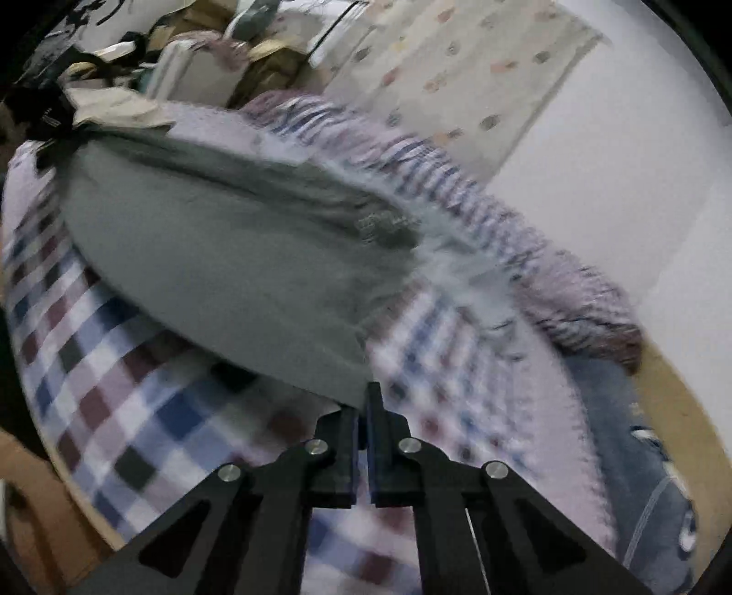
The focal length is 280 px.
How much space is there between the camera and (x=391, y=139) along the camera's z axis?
2.798 feet

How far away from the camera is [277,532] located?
45 millimetres

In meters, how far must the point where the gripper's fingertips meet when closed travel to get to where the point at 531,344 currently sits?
0.711

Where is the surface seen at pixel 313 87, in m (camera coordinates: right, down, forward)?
(-0.267, -1.299, 1.183)

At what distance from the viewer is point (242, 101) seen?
106.9 cm

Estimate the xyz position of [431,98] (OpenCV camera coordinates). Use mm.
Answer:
(343, -1075, 1044)

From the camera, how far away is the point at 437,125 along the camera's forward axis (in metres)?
1.100

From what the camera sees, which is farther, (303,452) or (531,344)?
(531,344)

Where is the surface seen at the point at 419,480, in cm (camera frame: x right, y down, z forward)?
(1.6, 4.3, 6.5)

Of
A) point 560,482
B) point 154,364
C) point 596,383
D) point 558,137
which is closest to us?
point 154,364

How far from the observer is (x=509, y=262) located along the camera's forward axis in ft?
2.672

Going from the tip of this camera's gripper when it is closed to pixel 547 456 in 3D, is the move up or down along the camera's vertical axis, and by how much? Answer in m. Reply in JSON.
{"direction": "down", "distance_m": 0.175}

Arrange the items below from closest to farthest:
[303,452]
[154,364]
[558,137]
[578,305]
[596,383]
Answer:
[303,452] → [154,364] → [596,383] → [578,305] → [558,137]

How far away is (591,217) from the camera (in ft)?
3.244

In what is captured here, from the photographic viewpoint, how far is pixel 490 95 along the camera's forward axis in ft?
3.077

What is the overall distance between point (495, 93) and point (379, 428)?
1542 millimetres

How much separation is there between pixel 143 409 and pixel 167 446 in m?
0.027

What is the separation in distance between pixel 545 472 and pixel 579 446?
250 mm

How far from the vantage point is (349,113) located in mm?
1004

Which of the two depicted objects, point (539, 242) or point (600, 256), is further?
point (600, 256)

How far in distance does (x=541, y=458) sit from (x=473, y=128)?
1.359 m

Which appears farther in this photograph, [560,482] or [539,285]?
[539,285]

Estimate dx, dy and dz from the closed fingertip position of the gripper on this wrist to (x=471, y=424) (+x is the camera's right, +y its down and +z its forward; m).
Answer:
(0.120, 0.080, 0.149)

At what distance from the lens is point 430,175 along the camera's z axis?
830 mm

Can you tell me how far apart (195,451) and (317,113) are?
111.3 cm

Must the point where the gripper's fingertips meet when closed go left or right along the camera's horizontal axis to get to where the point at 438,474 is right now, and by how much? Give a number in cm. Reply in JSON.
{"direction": "right", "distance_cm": 1.9}

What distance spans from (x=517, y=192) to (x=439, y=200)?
0.609 m
